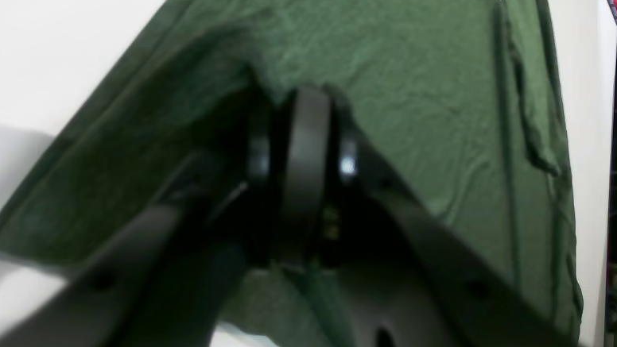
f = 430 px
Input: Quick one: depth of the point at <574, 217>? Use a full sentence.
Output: From the viewpoint of this photo, the point at <574, 217> is 0.571 m away.
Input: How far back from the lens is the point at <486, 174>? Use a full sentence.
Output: The point at <486, 174> has a depth from the camera of 0.405 m.
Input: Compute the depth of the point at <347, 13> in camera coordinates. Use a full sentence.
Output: The z-distance from the camera to the point at <347, 13> is 0.266 m.
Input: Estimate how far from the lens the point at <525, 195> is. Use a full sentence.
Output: The depth at the point at <525, 195> is 0.466 m.
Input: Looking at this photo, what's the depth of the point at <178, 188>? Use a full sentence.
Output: From where the picture was taken, the point at <178, 188> is about 0.084 m away.
